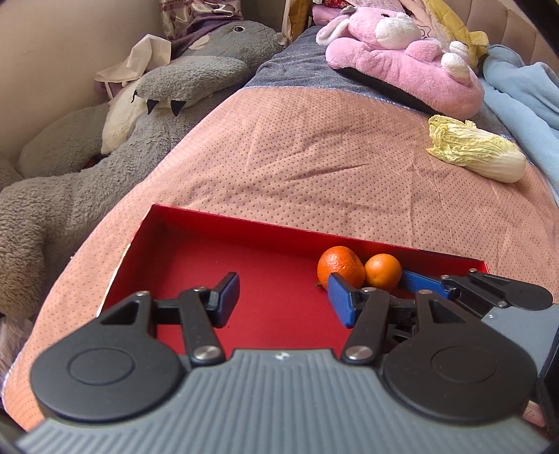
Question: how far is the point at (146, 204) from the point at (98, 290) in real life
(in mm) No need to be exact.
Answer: 102 millimeters

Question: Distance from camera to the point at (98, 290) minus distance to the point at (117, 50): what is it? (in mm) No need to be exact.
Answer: -614 millimeters

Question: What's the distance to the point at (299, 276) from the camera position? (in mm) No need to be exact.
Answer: 210 millimeters

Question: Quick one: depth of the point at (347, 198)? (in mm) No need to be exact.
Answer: 277 millimeters

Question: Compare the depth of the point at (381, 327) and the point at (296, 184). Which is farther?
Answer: The point at (296, 184)

